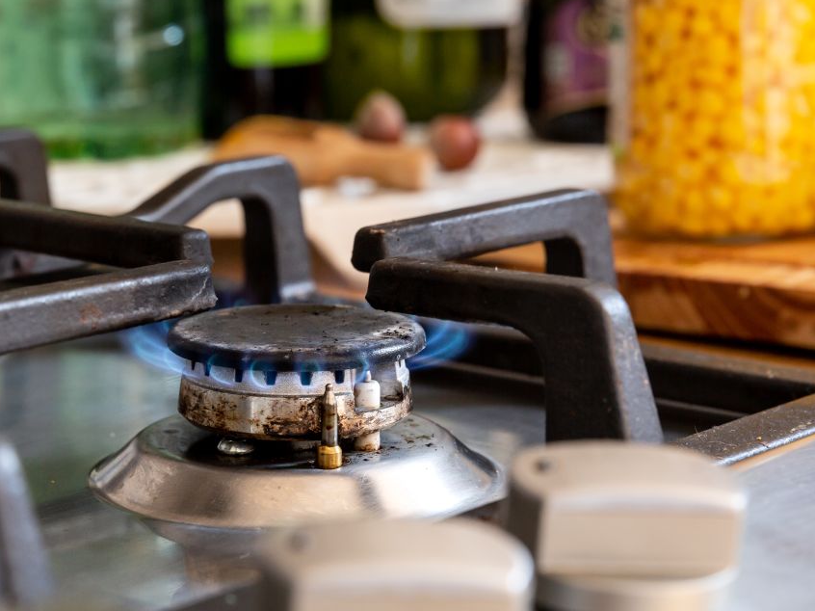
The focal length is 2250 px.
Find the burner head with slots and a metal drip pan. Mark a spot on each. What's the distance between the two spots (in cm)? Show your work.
Burner head with slots: pixel (295, 369), depth ≈ 49.8 cm
Metal drip pan: pixel (293, 482), depth ≈ 49.3 cm
Difference across the image ≈ 2.4 cm
Depth difference = 49.8 − 49.3 = 0.5 cm
Distance = √(difference across the image² + depth difference²) = √(2.4² + 0.5²) = 2.5 cm
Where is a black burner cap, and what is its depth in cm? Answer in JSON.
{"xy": [297, 337], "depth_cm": 51.2}
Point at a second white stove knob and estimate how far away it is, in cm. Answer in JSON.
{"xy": [396, 567], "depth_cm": 36.2}
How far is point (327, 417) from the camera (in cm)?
49.5
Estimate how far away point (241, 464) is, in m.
0.507
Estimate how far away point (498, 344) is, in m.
0.646
